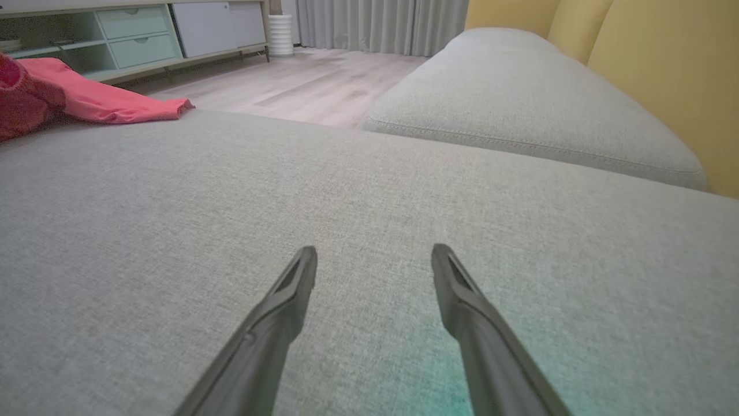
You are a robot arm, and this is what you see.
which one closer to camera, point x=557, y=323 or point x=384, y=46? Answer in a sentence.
Point x=557, y=323 is the nearer one.
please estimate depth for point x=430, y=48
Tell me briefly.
Depth: 3.14 metres.
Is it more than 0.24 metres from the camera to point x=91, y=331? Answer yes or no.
no
